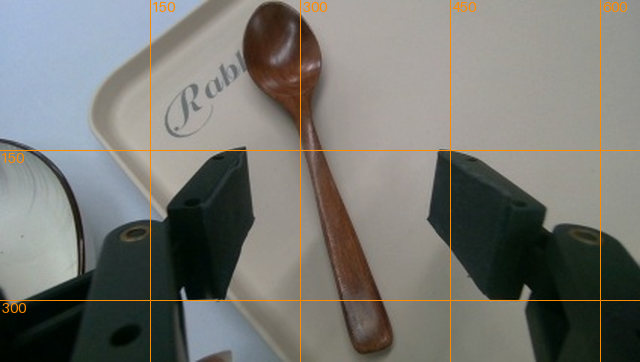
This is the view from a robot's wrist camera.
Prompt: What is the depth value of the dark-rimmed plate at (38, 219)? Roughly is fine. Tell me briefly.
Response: That's 6 inches.

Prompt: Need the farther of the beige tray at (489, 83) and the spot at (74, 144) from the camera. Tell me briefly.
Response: The farther one is the spot at (74, 144).

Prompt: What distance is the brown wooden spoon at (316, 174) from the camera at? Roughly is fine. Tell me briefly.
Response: Around 6 inches.

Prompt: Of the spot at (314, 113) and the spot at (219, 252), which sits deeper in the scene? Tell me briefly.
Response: Looks like the spot at (314, 113).

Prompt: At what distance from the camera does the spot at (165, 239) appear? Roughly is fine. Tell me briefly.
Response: Roughly 3 inches from the viewpoint.

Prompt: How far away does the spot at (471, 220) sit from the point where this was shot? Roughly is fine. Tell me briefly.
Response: That's 3 inches.

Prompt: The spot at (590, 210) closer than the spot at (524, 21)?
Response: yes

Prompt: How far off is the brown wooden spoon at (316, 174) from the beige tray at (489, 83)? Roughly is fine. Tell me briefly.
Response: My estimate is 4 inches.

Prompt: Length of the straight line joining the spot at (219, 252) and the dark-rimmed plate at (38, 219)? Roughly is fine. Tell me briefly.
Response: Approximately 5 inches.

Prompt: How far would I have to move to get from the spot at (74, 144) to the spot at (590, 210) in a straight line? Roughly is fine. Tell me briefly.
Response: Straight line: 10 inches.

